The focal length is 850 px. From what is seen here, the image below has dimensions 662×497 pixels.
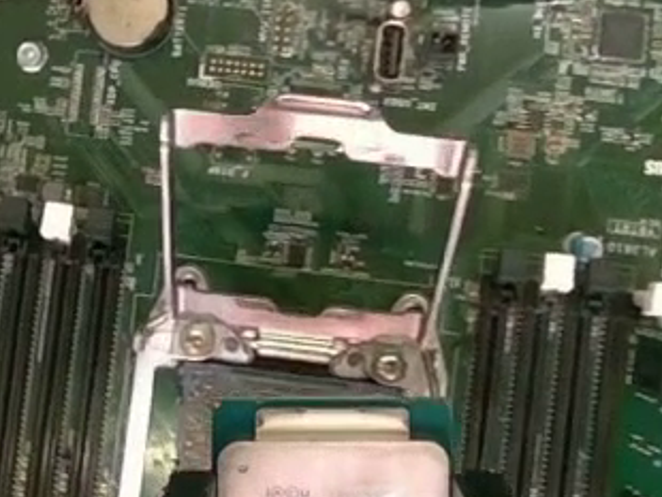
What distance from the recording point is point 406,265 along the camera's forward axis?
210mm

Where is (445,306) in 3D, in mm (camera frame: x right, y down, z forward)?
(28, 14, 211)

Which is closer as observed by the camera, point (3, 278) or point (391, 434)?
point (391, 434)

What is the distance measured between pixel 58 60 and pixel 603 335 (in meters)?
0.149

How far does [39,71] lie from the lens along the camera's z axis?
0.206m

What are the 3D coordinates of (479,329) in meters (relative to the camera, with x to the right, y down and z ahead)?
(0.036, 0.019, 0.210)

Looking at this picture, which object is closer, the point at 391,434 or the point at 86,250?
the point at 391,434

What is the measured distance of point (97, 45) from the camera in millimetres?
206

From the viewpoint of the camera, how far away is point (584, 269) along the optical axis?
0.201 metres

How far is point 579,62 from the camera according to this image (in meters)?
0.211

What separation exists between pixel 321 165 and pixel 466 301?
0.049 meters

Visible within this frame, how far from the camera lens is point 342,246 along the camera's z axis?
21.0cm

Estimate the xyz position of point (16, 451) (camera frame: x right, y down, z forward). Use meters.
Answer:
(-0.077, 0.050, 0.208)

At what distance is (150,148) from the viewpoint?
20.8 centimetres

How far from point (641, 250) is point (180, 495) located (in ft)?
0.423

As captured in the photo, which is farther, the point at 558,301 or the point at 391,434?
the point at 558,301

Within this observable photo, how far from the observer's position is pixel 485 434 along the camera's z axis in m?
0.210

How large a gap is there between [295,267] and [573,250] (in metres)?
0.067

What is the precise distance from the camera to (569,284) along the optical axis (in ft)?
0.638

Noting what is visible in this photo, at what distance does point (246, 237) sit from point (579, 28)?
98 mm
